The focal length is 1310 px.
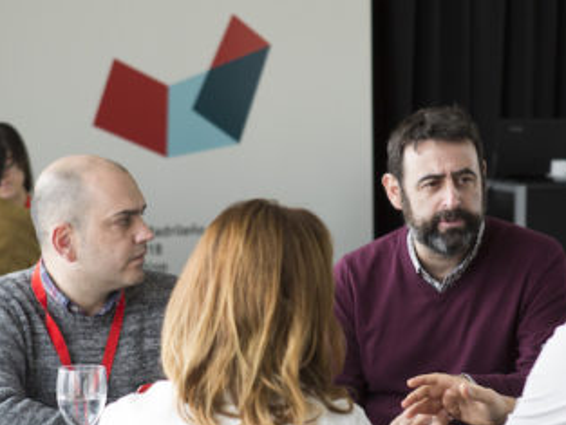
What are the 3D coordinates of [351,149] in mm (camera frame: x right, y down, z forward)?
(335, -309, 6416)

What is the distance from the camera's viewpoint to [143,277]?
2.66m

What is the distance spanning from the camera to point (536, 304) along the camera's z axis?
9.41 ft

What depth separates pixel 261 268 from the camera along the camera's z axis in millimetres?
1652

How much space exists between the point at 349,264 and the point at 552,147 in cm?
397

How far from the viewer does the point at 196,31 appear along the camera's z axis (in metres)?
6.09

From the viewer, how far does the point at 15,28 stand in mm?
5729

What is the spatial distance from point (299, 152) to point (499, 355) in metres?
3.52

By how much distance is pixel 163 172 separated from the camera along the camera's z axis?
238 inches

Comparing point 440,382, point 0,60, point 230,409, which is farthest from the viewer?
point 0,60

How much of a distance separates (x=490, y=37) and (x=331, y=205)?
1455 millimetres

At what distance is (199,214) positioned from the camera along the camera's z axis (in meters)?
6.12

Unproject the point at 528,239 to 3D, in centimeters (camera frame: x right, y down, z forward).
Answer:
(55, 6, 294)

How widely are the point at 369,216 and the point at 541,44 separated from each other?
5.27 ft

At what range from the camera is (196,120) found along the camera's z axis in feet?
20.0

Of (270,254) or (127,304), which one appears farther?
(127,304)

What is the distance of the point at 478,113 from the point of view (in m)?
7.13

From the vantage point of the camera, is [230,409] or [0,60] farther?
[0,60]

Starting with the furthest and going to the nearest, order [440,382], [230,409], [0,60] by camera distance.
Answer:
[0,60], [440,382], [230,409]

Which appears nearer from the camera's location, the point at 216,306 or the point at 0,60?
the point at 216,306

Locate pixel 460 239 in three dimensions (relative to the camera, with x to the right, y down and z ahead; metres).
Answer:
(0.38, 0.06, 2.85)

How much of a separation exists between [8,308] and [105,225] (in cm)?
25

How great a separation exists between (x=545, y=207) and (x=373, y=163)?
3.15 feet
